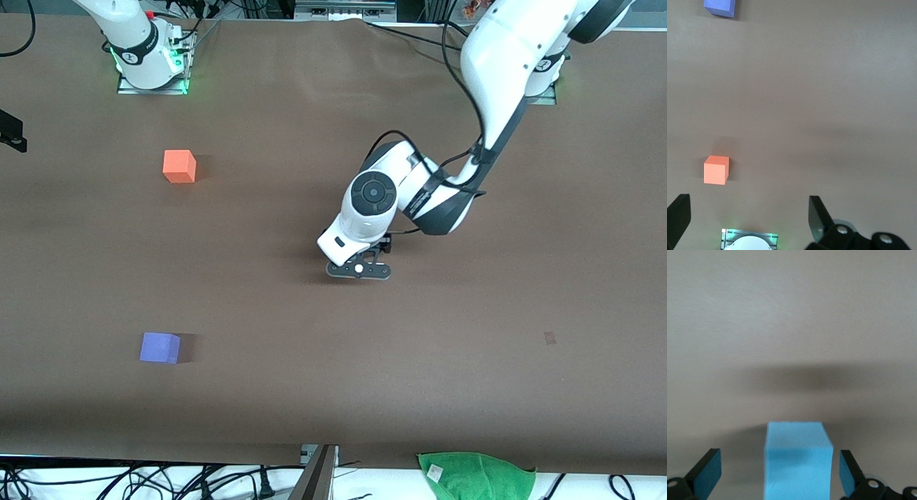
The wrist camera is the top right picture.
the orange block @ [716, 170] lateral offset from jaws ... 0.12 metres left
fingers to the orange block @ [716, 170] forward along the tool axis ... 0.40 metres
